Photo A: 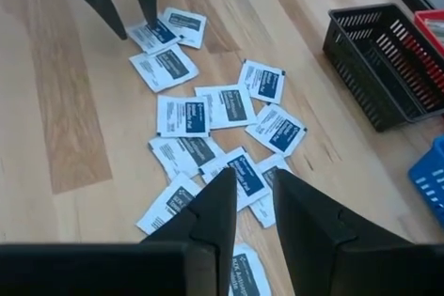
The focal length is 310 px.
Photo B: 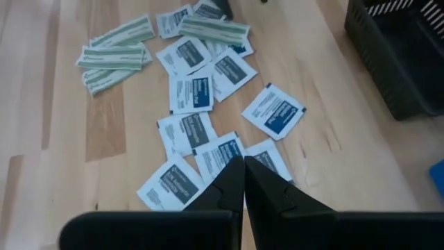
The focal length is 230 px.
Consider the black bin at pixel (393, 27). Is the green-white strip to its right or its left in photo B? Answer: left
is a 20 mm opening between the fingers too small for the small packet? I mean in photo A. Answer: Yes
